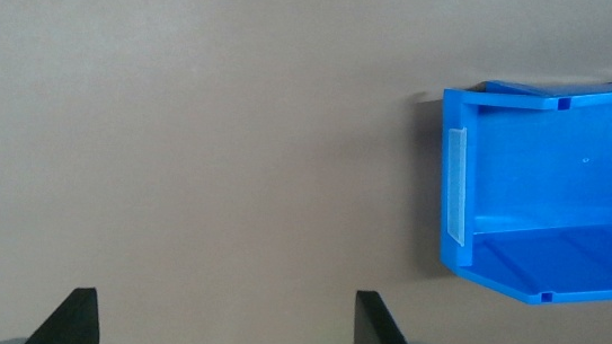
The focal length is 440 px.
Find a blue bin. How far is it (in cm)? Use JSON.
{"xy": [525, 149], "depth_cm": 58.4}
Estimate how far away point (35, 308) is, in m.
0.680
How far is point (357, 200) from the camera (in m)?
0.611
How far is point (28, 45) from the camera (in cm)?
57.9
